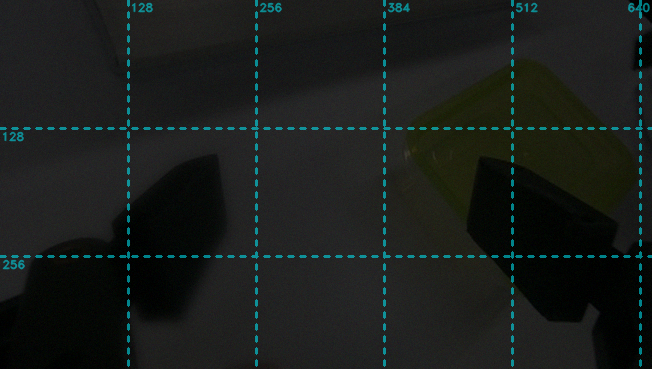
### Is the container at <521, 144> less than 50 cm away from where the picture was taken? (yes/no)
Yes.

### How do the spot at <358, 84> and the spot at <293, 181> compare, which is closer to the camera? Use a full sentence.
Comparing the spot at <358, 84> with the spot at <293, 181>, the nearer to the camera is the spot at <293, 181>.

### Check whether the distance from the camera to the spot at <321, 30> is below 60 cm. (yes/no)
Yes.

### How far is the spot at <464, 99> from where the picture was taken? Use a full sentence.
The camera sees the spot at <464, 99> at a depth of 20.7 cm.

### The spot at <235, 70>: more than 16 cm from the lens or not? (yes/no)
Yes.

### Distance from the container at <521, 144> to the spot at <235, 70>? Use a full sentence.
The 3D distance between the spot at <235, 70> and the container at <521, 144> comes to 19.6 cm.

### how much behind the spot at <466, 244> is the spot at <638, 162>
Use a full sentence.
The camera's distance to the spot at <638, 162> is greater than its distance to the spot at <466, 244> by 8.5 cm.

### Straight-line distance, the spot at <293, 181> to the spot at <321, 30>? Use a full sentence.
The estimated distance from the spot at <321, 30> to the spot at <293, 181> is 12.5 cm.

